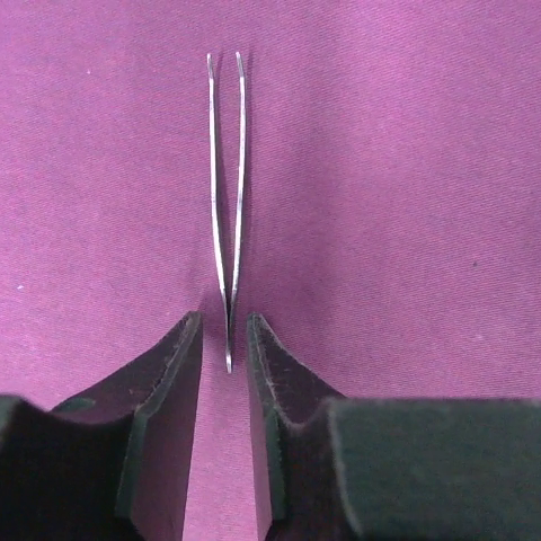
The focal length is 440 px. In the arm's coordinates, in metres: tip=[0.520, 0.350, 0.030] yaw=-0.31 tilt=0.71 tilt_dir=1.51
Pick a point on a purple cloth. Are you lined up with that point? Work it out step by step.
Purple cloth: pixel (424, 256)
Spot straight below the gripper: (225, 322)
Error right in the image ≈ 0.063 m
Error up in the image ≈ 0.026 m
Image right, in the arm's axes = (cos(yaw), sin(yaw)) = (cos(-0.31), sin(-0.31)) = (0.952, -0.305)
Image up, in the arm's axes = (-sin(yaw), cos(yaw)) = (0.305, 0.952)
Move = error right × image right + error up × image up = 0.063 × (0.952, -0.305) + 0.026 × (0.305, 0.952) = (0.068, 0.006) m
New position = tip + move = (0.520, 0.350) + (0.068, 0.006) = (0.588, 0.356) m
Distance to move = √(0.068² + 0.006²) = 0.068 m
Lined up (within 0.02 m)? 0.068 ≥ 0.02, so no
